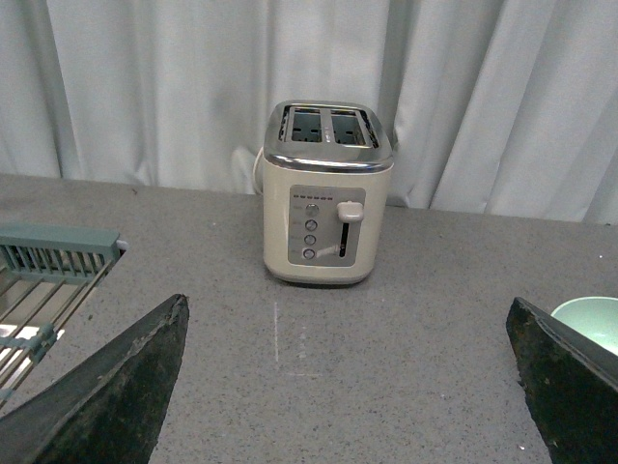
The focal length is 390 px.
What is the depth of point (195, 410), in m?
0.362
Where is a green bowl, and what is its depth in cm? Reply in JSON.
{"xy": [591, 316], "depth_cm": 42.8}
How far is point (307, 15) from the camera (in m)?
0.568
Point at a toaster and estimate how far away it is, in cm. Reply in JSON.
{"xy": [326, 166], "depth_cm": 40.9}
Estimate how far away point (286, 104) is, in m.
0.583
